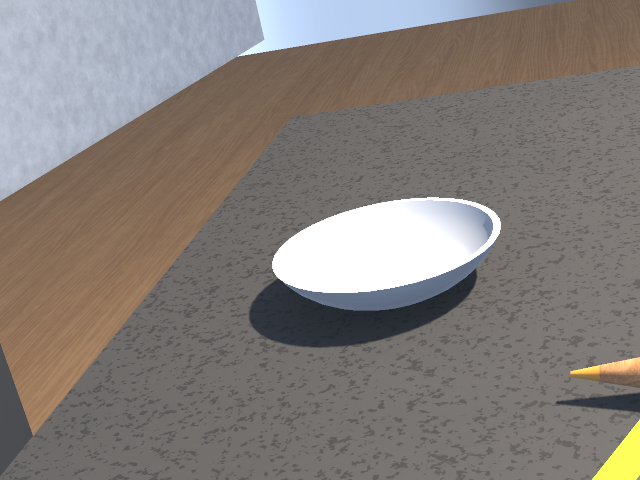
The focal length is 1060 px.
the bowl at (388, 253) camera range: 18.1 inches.
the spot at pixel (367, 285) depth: 17.1 inches.
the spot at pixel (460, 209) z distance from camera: 17.9 inches.
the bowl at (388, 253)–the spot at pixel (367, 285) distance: 1.2 inches.
